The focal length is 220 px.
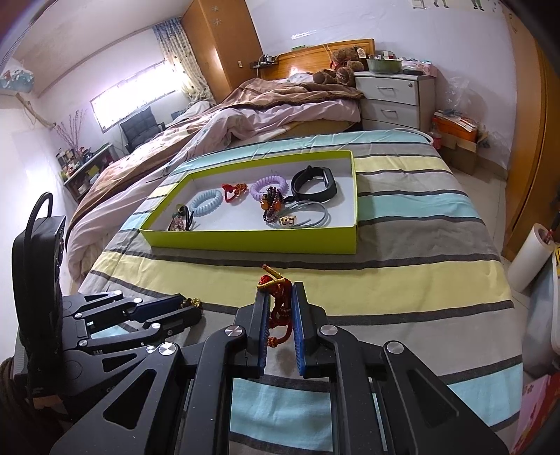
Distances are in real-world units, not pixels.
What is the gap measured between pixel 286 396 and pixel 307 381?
18 mm

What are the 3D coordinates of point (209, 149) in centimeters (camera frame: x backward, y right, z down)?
(-76.4, -27.0, -33.2)

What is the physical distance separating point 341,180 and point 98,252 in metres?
0.86

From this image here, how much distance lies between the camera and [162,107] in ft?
7.31

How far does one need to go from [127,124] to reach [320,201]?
2902 millimetres

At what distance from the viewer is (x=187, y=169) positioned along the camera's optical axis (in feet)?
1.55

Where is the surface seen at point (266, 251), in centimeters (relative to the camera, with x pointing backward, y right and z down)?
(-21.4, -1.2, 1.6)

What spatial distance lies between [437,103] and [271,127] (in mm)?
1137

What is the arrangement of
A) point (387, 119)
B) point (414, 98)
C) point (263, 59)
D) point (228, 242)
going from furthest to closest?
1. point (263, 59)
2. point (387, 119)
3. point (414, 98)
4. point (228, 242)

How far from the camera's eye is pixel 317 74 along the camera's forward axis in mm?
1132

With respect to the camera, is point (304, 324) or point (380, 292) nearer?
point (304, 324)

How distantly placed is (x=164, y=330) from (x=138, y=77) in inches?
127.93

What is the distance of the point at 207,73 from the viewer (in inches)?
82.41

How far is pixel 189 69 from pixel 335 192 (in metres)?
3.07

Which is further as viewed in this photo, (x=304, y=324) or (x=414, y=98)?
(x=414, y=98)

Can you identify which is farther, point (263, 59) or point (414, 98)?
point (263, 59)

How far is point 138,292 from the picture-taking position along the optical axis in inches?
8.73

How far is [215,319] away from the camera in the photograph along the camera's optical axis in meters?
0.17

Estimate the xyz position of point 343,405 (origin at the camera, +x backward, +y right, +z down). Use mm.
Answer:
(-43, 18, 46)

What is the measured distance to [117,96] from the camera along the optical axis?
176.6 cm

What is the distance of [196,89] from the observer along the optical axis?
7.372 ft

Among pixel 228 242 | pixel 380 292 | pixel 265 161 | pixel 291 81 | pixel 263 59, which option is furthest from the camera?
pixel 263 59

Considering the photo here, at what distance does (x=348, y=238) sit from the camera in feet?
0.57
